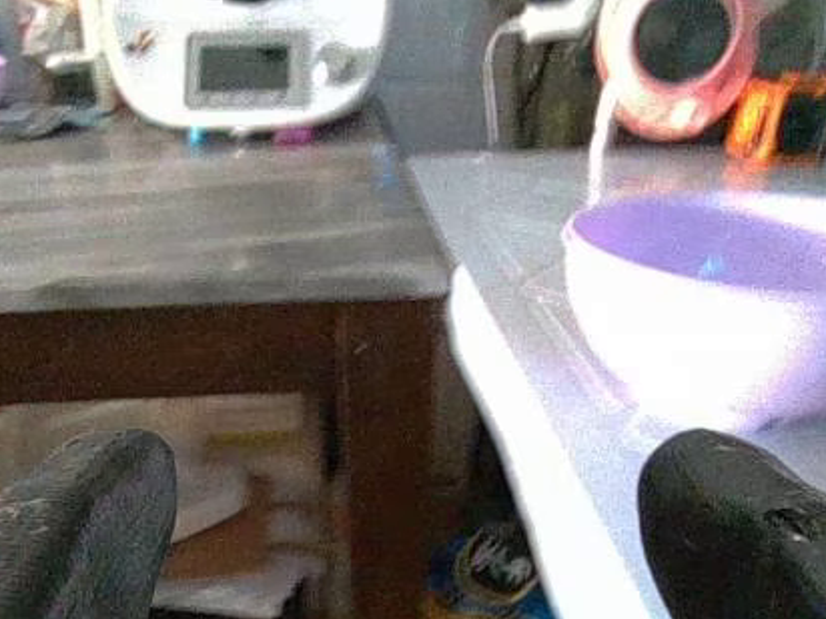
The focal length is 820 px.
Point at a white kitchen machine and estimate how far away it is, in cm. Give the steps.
Location: (245, 41)
Edges: (105, 41), (383, 41)
Span in the image = 383 − 105 = 278 px
Real span ≈ 27.5 cm
Distance = focal length × real span ÷ span in the image = 820 × 27.5 ÷ 278 = 81.1 cm
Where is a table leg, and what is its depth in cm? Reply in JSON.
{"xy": [383, 339], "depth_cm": 51.8}
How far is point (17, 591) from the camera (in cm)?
6.3
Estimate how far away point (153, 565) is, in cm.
9.6
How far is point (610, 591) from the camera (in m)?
0.238
